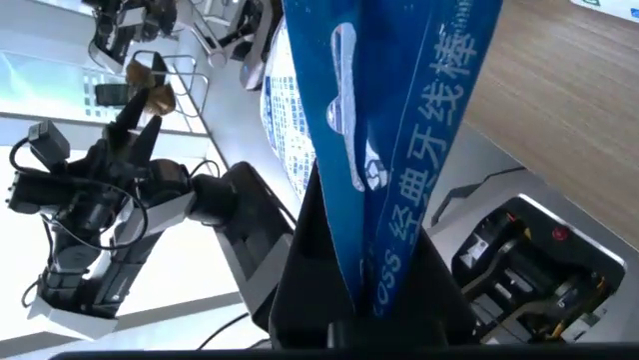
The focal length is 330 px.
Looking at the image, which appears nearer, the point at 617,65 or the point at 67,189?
the point at 617,65

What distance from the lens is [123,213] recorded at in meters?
0.486

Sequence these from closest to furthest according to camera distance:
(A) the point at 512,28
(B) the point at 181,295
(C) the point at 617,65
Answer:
(C) the point at 617,65, (A) the point at 512,28, (B) the point at 181,295

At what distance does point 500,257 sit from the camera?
1.062 meters

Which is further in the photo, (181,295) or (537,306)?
(181,295)

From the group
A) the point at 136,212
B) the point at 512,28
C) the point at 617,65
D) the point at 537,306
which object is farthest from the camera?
the point at 537,306

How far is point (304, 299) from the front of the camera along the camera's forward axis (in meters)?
0.073

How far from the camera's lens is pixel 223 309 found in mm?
1979

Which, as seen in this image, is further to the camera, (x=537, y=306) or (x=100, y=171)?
(x=537, y=306)

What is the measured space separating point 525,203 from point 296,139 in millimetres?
1112

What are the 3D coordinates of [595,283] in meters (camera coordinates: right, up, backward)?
(0.753, -0.284, -0.880)

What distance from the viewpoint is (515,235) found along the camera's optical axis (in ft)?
3.458

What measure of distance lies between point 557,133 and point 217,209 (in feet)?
1.661

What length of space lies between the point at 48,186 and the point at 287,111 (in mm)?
433

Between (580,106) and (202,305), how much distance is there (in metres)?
2.054

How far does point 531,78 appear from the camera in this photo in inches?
14.43

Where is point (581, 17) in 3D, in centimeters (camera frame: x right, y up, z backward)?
(27.1, 16.7, -33.5)

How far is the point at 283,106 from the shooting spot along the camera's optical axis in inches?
5.48

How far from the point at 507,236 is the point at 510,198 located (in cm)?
12.7

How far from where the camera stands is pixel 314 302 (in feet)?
0.238

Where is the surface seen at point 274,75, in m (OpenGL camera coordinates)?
(-0.020, 0.045, -0.143)

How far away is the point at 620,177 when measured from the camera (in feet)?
1.010

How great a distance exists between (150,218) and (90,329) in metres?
0.224
